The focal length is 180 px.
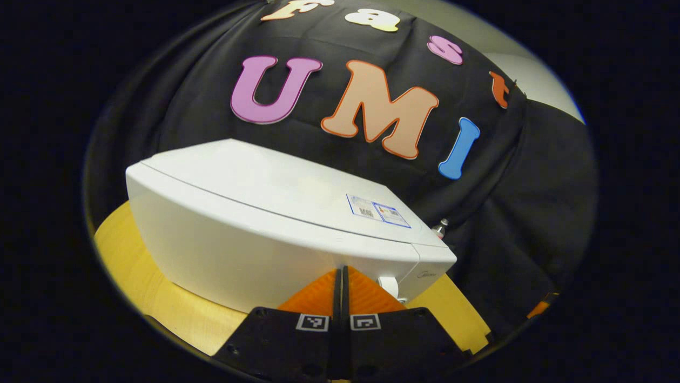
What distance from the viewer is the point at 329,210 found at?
168 mm

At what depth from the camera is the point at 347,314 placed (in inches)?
2.82

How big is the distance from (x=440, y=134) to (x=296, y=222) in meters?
0.606

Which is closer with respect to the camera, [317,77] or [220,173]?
[220,173]

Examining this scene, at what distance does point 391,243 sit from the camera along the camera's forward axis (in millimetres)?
147

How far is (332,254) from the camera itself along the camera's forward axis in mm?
118

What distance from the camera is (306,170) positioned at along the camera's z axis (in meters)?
0.274

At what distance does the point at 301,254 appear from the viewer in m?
0.115

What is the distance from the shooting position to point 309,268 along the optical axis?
0.402 feet

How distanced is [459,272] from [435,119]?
2.880 ft

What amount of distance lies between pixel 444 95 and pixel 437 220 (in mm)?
575

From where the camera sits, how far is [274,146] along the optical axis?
508mm

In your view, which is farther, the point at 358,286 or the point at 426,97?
the point at 426,97

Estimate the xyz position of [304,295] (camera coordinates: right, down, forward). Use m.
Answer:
(-0.023, 0.076, 0.091)

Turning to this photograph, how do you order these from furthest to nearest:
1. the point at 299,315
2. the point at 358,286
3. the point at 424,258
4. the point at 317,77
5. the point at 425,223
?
the point at 425,223 > the point at 317,77 > the point at 424,258 > the point at 358,286 > the point at 299,315

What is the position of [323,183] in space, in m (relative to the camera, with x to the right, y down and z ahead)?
(-0.024, -0.014, 0.243)

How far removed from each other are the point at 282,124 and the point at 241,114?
0.167 metres
